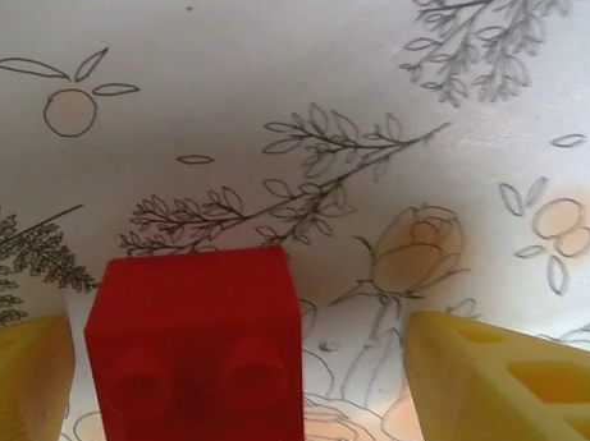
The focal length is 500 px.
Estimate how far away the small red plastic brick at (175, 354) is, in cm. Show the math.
True span ≈ 3.1 cm
Opposite edges: (90, 357), (301, 352)
Span in the image = √((301 − 90)² + (357 − 352)²) = 211 px
Distance from the camera = focal length × true span ÷ span in the image = 500 × 3.1 ÷ 211 = 7.3 cm
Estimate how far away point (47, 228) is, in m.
0.09
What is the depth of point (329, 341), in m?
0.10
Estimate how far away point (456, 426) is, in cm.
7.5
